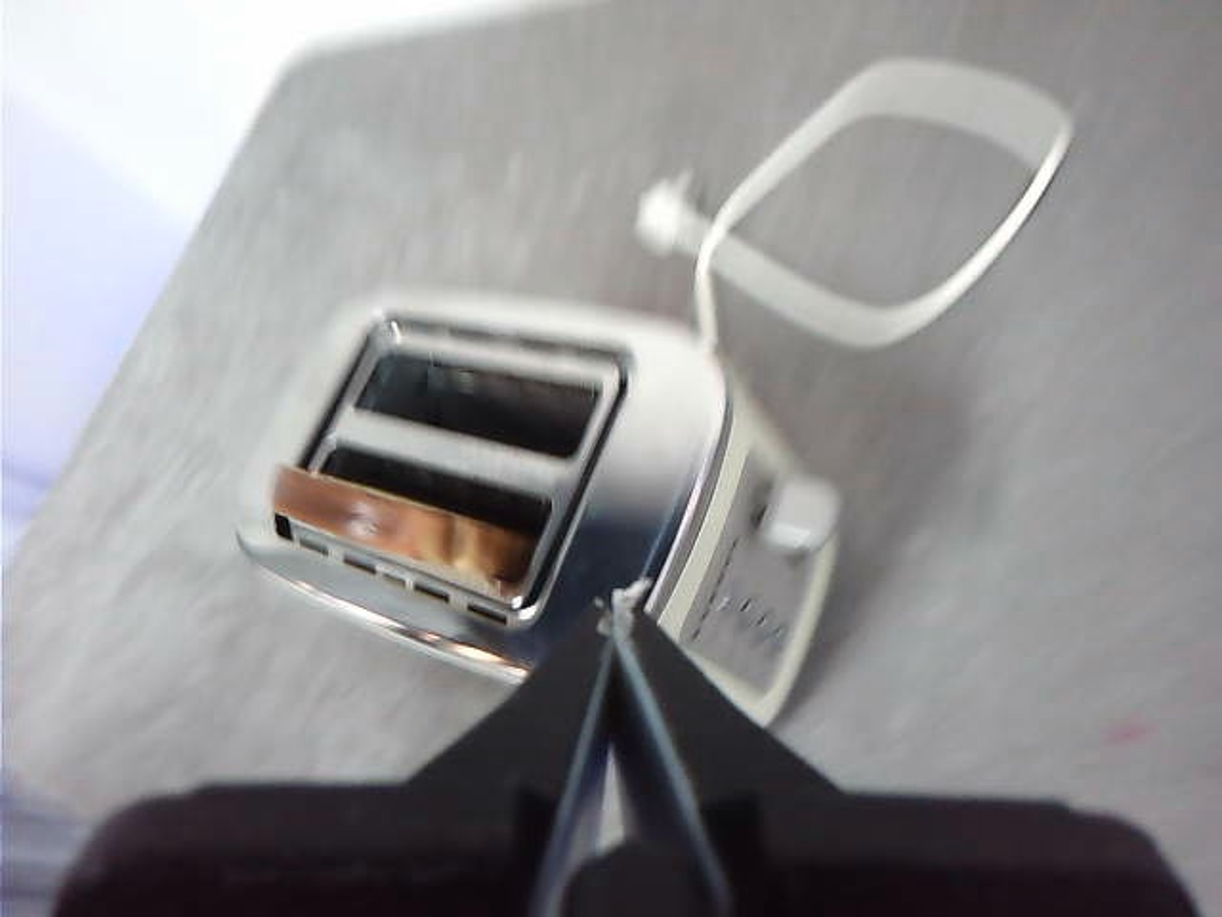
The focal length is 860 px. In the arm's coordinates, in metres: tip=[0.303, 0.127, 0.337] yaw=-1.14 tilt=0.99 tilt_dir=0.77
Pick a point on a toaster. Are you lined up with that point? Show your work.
Toaster: pixel (545, 501)
Going straight down, the gripper lands at: (947, 855)
Offset right in the image ≈ -0.107 m
Offset up in the image ≈ 0.113 m
Image right, in the arm's axes = (cos(yaw), sin(yaw)) = (cos(-1.14), sin(-1.14)) = (0.418, -0.909)
Image up, in the arm's axes = (-sin(yaw), cos(yaw)) = (0.909, 0.418)
Move = offset right × image right + offset up × image up = -0.107 × (0.418, -0.909) + 0.113 × (0.909, 0.418) = (0.058, 0.144) m
Target = tip + move = (0.303, 0.127) + (0.058, 0.144) = (0.361, 0.271) m
Distance to move = √(0.058² + 0.144²) = 0.155 m
Lined up (within 0.02 m)? 0.155 ≥ 0.02, so no
